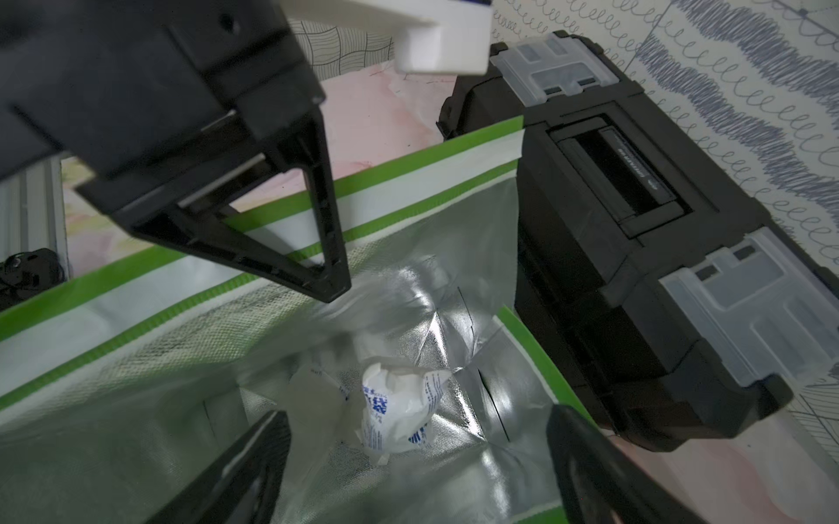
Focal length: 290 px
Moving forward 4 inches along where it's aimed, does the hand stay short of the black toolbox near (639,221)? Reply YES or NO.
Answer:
YES.
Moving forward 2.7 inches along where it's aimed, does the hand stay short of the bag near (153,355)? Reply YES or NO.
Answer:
NO.
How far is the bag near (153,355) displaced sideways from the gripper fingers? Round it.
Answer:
4 inches left.
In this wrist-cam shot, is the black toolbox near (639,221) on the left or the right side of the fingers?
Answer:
Right.
